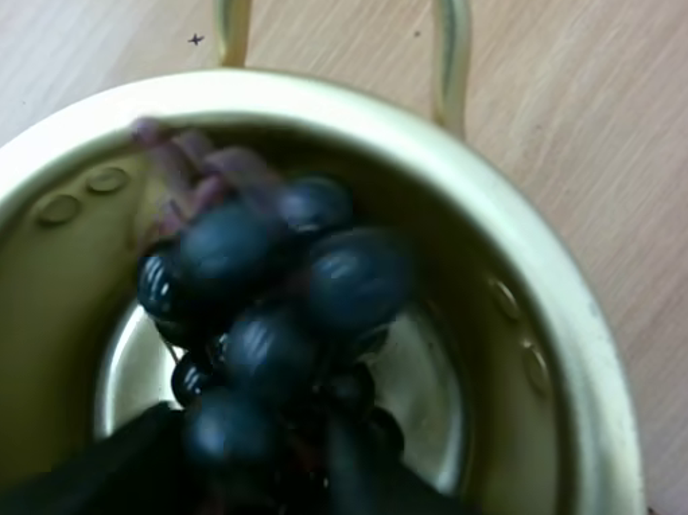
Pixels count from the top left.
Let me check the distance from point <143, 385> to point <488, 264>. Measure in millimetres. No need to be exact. 123 millimetres
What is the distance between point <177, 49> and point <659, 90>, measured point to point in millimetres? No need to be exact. 164 millimetres
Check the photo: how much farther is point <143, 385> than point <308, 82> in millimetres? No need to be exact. 64 millimetres
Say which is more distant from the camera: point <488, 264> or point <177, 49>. point <177, 49>
